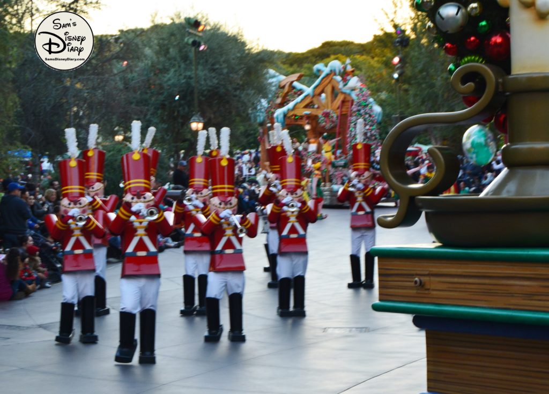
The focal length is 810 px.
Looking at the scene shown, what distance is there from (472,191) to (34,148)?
11988 millimetres

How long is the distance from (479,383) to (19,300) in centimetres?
1110

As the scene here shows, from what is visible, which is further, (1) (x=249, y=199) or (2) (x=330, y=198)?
(2) (x=330, y=198)

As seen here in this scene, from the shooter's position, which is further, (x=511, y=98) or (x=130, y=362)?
(x=130, y=362)

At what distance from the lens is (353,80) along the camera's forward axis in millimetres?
29078

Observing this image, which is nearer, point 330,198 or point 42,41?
point 42,41

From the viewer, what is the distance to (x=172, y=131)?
32656mm

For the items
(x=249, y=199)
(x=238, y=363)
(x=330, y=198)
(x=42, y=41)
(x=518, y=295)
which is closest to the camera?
(x=518, y=295)

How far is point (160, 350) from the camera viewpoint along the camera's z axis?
8.74m

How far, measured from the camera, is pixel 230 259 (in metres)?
8.80

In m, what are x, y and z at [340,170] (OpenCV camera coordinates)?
(2.37, -0.96, 28.89)

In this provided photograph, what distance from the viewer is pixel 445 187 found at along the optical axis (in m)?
2.48

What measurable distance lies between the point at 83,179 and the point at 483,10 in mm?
6993

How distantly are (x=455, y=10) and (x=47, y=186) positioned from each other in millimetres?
20150

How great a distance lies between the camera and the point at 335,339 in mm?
8969

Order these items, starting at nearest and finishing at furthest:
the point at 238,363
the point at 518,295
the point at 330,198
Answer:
1. the point at 518,295
2. the point at 238,363
3. the point at 330,198

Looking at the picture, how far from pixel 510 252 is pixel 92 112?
2201 centimetres

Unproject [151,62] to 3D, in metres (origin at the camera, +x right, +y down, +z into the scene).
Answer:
(-4.93, -5.37, 32.38)

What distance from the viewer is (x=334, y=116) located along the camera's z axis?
30641mm

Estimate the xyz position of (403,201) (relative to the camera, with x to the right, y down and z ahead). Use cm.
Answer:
(40, 1, 250)

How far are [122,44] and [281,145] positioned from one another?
44.2ft

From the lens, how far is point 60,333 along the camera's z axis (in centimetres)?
915

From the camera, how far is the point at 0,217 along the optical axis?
13.5 meters
